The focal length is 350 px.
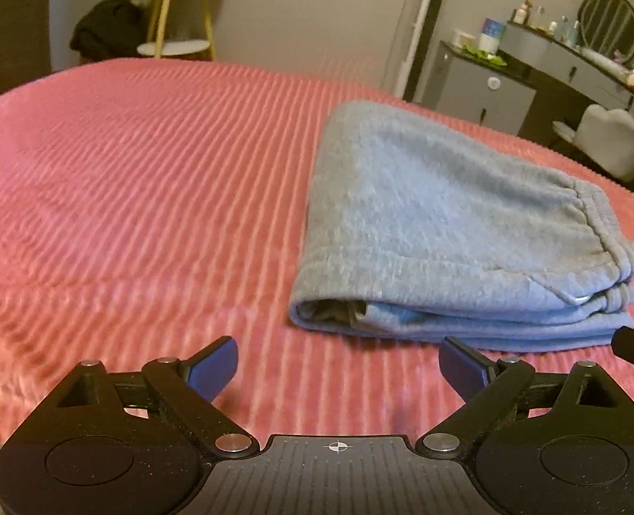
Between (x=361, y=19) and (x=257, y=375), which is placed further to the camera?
(x=361, y=19)

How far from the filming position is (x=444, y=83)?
4.658 feet

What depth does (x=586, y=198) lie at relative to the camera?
11.45 inches

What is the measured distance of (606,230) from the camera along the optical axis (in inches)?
10.27

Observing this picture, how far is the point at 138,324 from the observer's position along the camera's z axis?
199 mm

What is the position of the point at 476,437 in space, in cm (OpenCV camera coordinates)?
(3.2, 3.7, 6.0)

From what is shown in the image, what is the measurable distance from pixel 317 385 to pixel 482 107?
1.669 m

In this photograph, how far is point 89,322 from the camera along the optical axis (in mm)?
191

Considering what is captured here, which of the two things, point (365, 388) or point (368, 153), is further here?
point (368, 153)

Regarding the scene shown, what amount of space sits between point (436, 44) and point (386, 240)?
6.149ft

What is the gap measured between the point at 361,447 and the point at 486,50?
203.7cm

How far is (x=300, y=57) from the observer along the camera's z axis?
1.907 meters

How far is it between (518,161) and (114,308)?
394 millimetres

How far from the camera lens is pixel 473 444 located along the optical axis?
59mm

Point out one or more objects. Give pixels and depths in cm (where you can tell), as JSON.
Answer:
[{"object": "red ribbed bedspread", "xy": [124, 188], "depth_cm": 29.0}, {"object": "pants", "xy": [435, 236], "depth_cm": 22.3}, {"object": "pale chair", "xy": [619, 139], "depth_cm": 109.2}, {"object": "round mirror", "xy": [608, 20]}, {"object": "yellow-legged side table", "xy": [181, 15], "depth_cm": 173.8}, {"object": "grey dresser", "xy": [487, 85], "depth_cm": 136.1}]

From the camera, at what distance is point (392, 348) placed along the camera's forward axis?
0.213m

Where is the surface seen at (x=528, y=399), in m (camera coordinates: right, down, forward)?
(0.057, 0.039, 0.078)

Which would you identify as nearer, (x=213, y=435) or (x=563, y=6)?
(x=213, y=435)
